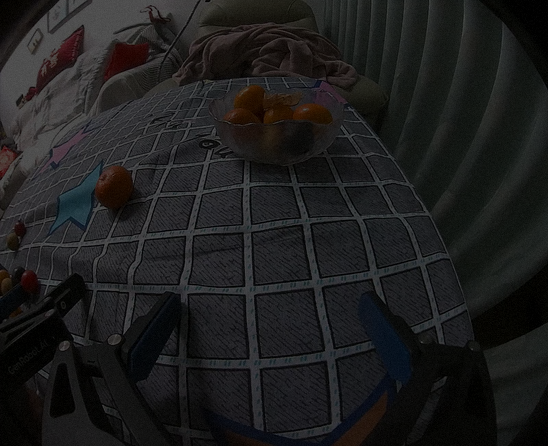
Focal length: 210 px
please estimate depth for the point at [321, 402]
It's about 7.9 cm away.
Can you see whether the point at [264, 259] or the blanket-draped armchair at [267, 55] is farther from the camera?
Probably the blanket-draped armchair at [267, 55].
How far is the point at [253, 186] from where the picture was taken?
It's roughly 16.5 cm from the lens.
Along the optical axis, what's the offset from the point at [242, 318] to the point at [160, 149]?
The point at [160, 149] is 9.9 cm farther back.
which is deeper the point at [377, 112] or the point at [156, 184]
The point at [377, 112] sits farther back.
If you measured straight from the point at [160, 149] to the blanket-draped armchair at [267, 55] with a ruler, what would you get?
Approximately 69.1 cm.
